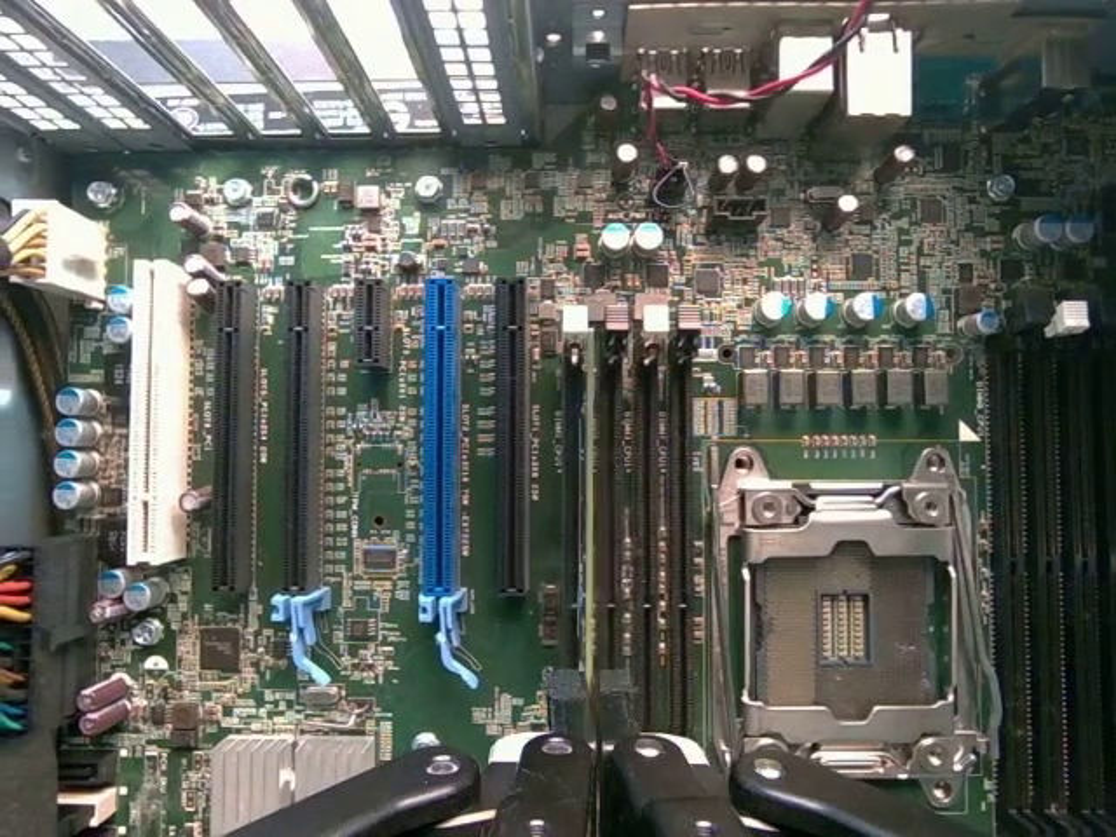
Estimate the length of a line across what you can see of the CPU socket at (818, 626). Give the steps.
True size ≈ 7.9 cm
Edges: (710, 625), (983, 628)
Size in the image = √((983 - 710)² + (628 - 625)²) = 273 px
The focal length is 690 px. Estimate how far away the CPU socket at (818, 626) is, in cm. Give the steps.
Depth = focal length × true size / size in the image = 690 × 7.9 / 273 = 20.0 cm
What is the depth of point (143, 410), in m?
0.194
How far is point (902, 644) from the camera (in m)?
0.198
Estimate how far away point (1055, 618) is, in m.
0.197
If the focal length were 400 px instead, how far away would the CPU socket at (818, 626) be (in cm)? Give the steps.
Depth = focal length × true size / size in the image = 400 × 7.9 / 273 = 11.6 cm
